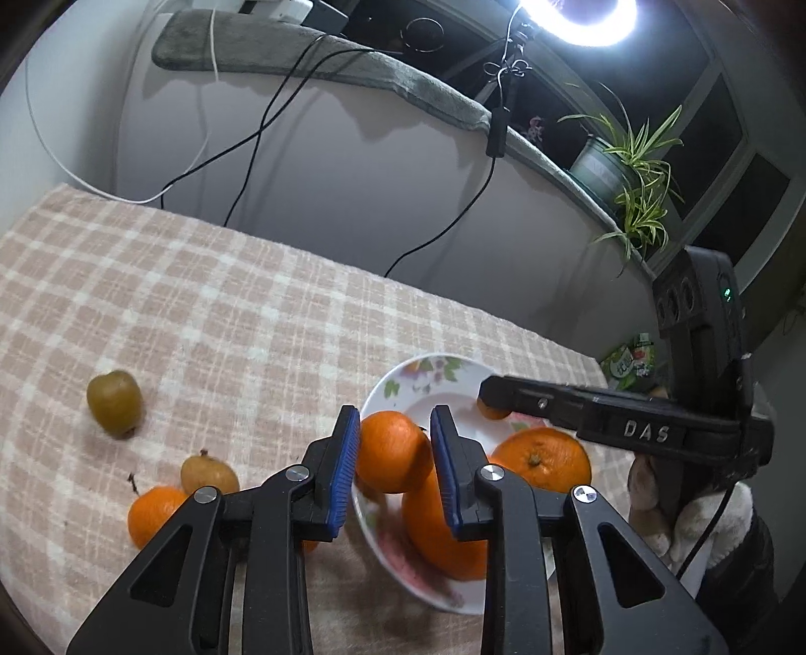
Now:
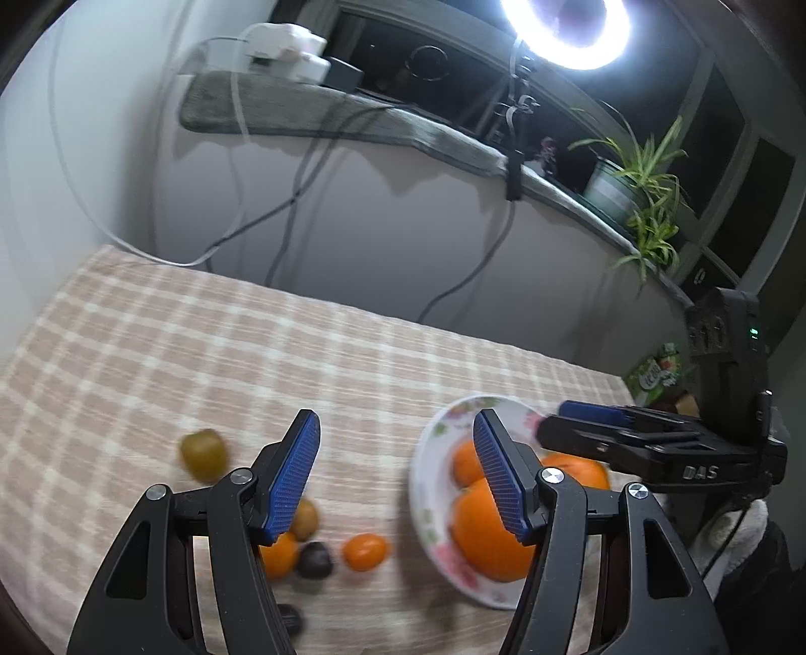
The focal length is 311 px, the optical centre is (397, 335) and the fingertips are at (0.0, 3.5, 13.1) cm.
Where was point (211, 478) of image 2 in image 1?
[120, 429]
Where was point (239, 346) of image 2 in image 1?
[173, 282]
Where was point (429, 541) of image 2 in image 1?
[368, 528]
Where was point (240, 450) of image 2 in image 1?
[156, 399]
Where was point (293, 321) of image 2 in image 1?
[237, 260]
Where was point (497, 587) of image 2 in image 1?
[451, 586]
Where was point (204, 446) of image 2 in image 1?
[113, 389]
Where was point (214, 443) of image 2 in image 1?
[124, 387]
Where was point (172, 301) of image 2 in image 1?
[114, 235]
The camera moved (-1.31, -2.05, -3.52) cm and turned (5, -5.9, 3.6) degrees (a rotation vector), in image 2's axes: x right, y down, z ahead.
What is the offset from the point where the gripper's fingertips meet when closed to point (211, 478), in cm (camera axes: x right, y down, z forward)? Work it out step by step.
In image 1: (120, 429)
Lens distortion: too large to triangulate
Depth ≈ 14.7 cm
Right of the camera ≈ -11.1 cm
Down from the camera ≈ 8.6 cm
Offset = (right, down, depth) - fingertips = (-11.1, 8.6, 14.7) - (0.0, 3.5, 13.1) = (-11.1, 5.1, 1.6) cm
Between the fingers? no
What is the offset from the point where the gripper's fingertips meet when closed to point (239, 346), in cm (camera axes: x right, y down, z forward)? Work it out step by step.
In image 1: (173, 282)
Lens distortion: too large to triangulate
Depth ≈ 23.0 cm
Right of the camera ≈ -12.9 cm
Down from the camera ≈ 0.9 cm
Offset = (right, down, depth) - fingertips = (-12.9, 0.9, 23.0) - (0.0, 3.5, 13.1) = (-12.9, -2.6, 9.9) cm
Between the fingers? no
